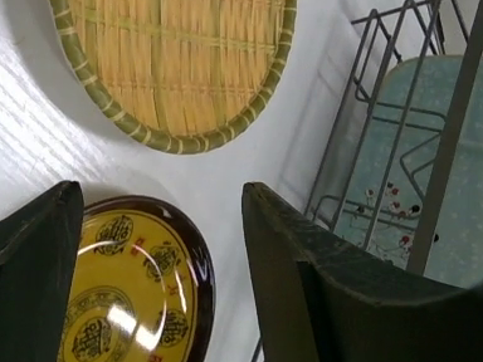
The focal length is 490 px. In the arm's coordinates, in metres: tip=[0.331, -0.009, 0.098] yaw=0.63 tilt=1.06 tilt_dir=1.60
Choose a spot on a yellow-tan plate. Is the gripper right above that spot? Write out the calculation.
Yellow-tan plate: pixel (141, 306)
Going straight down, the gripper lands at: (20, 162)
Error right in the image ≈ 0.068 m
Error up in the image ≈ -0.085 m
Image right, in the arm's axes = (cos(yaw), sin(yaw)) = (cos(0.63), sin(0.63)) = (0.808, 0.589)
Image up, in the arm's axes = (-sin(yaw), cos(yaw)) = (-0.589, 0.808)
Move = error right * image right + error up * image up = 0.068 * (0.808, 0.589) + (-0.085) * (-0.589, 0.808) = (0.105, -0.029) m
Target = tip + move = (0.331, -0.009) + (0.105, -0.029) = (0.436, -0.038) m
Distance to move = sqrt(0.105^2 + (-0.029)^2) = 0.109 m
Lined up (within 0.02 m)? 0.109 >= 0.02, so no
